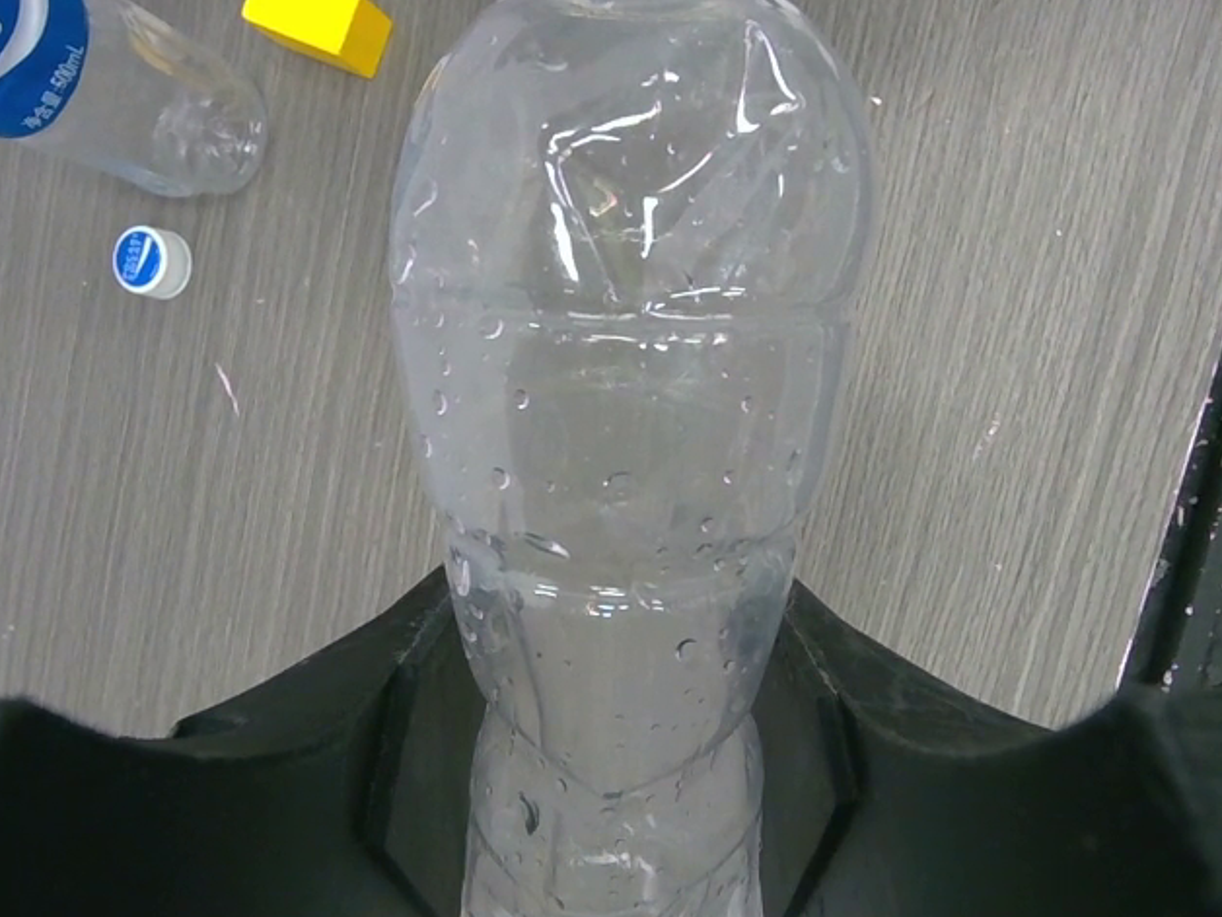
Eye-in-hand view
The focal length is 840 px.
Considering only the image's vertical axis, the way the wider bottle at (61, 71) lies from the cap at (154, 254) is up.
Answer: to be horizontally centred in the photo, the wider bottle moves right.
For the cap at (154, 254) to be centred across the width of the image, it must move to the right.
